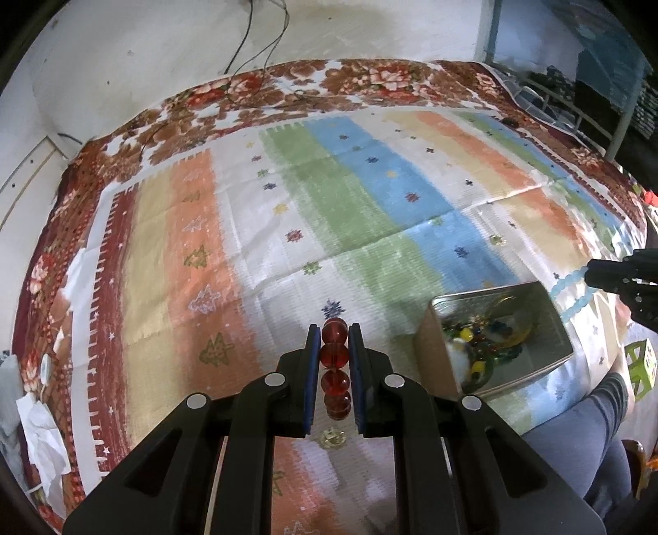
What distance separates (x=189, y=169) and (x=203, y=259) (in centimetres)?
26.6

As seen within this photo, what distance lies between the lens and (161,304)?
26.6 cm

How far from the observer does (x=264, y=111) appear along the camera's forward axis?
0.598 metres

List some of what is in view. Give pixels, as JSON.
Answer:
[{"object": "red bead bracelet", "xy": [334, 358]}]

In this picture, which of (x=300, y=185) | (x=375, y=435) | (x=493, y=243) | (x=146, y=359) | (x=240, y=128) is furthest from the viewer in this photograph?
(x=240, y=128)

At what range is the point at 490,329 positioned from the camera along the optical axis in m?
0.240

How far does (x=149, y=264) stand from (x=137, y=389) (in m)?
0.183

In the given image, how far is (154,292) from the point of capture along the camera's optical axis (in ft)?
0.903

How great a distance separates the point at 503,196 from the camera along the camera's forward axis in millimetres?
389

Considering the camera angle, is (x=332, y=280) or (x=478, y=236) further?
(x=478, y=236)

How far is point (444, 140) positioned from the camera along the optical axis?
50.3cm

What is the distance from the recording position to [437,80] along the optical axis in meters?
0.763

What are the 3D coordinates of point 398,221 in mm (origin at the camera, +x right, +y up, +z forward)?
(91, 71, 341)

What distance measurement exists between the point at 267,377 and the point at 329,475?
0.167 metres

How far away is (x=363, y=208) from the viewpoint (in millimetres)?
355

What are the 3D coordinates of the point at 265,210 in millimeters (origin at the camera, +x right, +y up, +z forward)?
(-100, 89, 353)

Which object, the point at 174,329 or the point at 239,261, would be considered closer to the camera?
the point at 174,329

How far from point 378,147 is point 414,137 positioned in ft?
0.379
